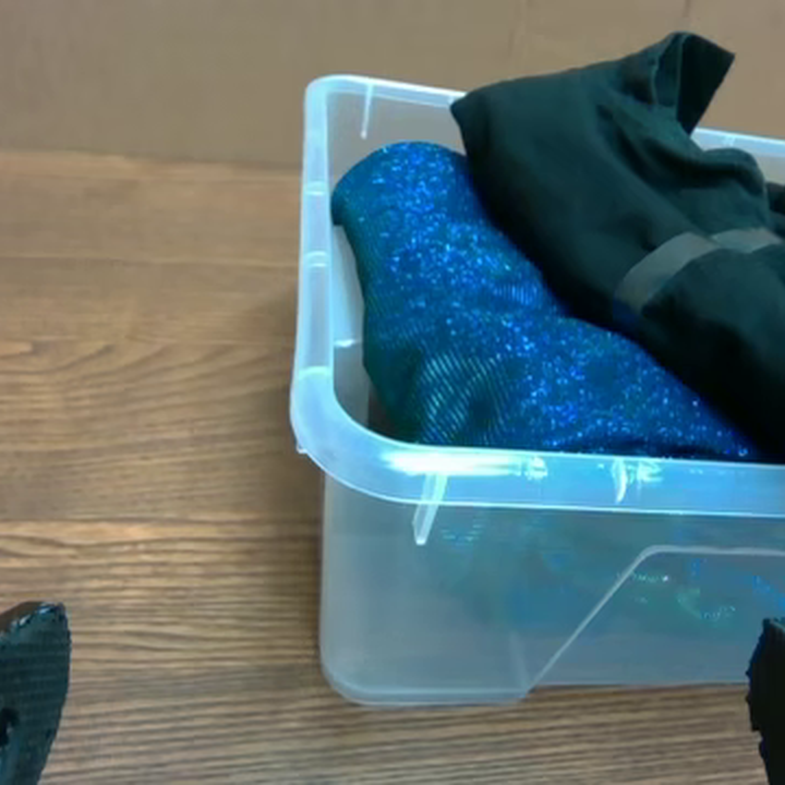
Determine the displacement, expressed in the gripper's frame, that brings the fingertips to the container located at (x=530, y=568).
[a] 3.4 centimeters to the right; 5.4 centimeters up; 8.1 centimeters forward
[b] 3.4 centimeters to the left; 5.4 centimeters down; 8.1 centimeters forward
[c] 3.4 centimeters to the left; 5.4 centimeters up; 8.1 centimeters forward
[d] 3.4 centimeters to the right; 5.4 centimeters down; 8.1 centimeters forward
[d]

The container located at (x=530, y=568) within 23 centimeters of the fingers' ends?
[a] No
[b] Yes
[b]

